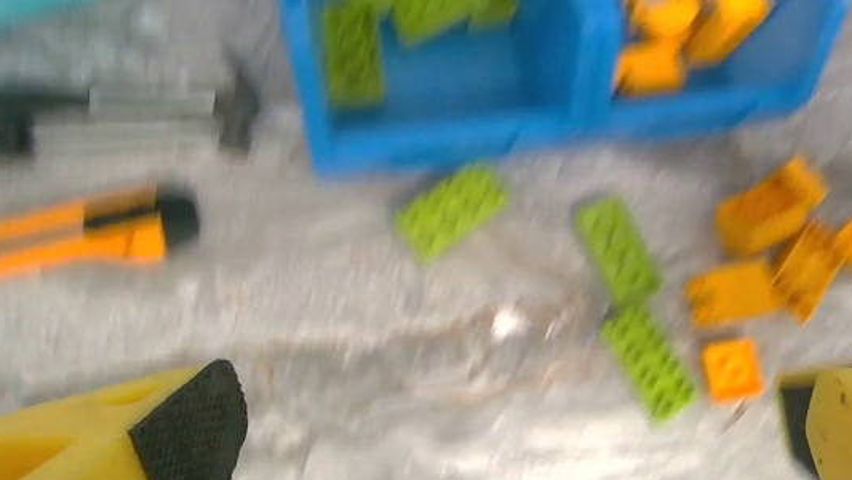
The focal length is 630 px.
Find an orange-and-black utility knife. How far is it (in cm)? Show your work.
Position in the image: (88, 232)
Edges: (90, 197), (97, 260)
Apparent size = √((97 - 90)² + (260 - 197)²) = 63 px
Real size ≈ 3.5 cm
Distance = focal length × real size / apparent size = 630 × 3.5 / 63 = 35.0 cm
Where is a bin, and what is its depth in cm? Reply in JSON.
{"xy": [552, 111], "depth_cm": 35.9}
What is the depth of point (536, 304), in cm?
37.6
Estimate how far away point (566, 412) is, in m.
0.359
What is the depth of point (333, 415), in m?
0.336
